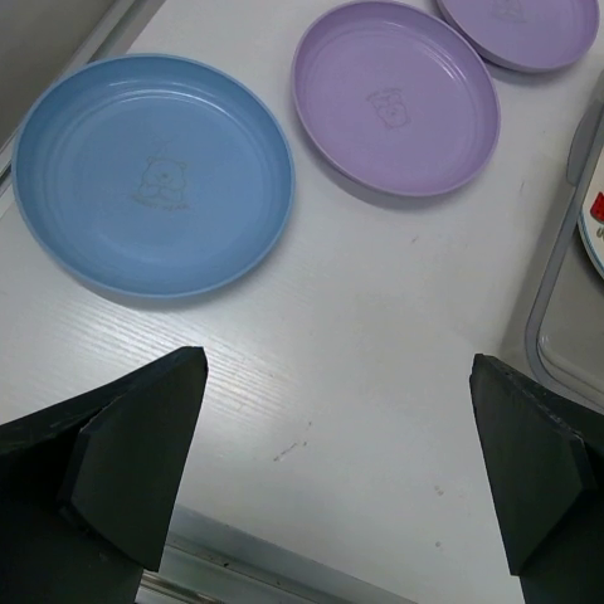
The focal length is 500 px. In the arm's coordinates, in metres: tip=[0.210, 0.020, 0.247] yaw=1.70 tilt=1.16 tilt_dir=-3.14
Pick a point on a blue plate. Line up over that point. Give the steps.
Blue plate: at (155, 166)
Spot straight below the gripper: (259, 405)
Offset right in the image ≈ -0.093 m
Offset up in the image ≈ 0.182 m
Image right, in the arm's axes = (cos(yaw), sin(yaw)) = (cos(1.70), sin(1.70)) = (-0.129, 0.992)
Image up, in the arm's axes = (-sin(yaw), cos(yaw)) = (-0.992, -0.129)
Move = offset right * image right + offset up * image up = -0.093 * (-0.129, 0.992) + 0.182 * (-0.992, -0.129) = (-0.169, -0.116) m
Goal = tip + move = (0.210, 0.020) + (-0.169, -0.116) = (0.041, -0.096) m
Distance to move = sqrt((-0.169)^2 + (-0.116)^2) = 0.205 m
Lined up before moving (within 0.02 m)? 0.205 >= 0.02, so no
